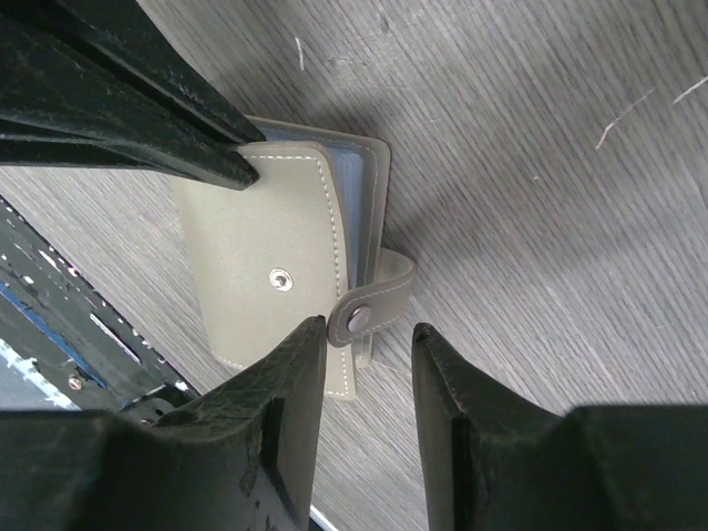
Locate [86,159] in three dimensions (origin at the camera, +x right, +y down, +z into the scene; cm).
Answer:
(-7.3, -2.9, 13.5)

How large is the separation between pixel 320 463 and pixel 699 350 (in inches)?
7.75

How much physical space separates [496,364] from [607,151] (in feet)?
0.30

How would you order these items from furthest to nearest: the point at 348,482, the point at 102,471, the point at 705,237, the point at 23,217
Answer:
1. the point at 348,482
2. the point at 23,217
3. the point at 705,237
4. the point at 102,471

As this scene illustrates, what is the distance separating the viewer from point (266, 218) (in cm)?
15.5

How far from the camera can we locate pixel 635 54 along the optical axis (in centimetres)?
12.1

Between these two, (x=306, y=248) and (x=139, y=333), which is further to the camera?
(x=139, y=333)

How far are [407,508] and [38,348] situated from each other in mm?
243

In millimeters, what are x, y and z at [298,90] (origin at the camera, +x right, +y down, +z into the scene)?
(-18, -57, 158)

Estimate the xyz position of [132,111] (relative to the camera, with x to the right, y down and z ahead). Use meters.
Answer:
(-0.048, -0.033, 0.106)

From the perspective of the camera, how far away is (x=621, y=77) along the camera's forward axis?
4.90 inches

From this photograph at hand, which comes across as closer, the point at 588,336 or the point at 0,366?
the point at 588,336

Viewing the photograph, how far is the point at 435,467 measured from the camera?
3.40 inches

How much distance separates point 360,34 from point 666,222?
10.7 cm

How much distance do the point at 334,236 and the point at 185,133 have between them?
0.05 meters

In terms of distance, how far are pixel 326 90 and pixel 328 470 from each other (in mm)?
209

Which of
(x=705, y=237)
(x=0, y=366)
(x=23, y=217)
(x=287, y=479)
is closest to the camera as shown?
(x=287, y=479)

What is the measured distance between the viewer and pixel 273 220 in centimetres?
15.4

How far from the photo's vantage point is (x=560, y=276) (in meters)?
0.16

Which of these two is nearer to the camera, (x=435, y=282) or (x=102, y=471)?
(x=102, y=471)

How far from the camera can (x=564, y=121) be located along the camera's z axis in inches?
5.31

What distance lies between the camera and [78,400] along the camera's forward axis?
31.6 centimetres

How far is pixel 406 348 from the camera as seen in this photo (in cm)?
20.3
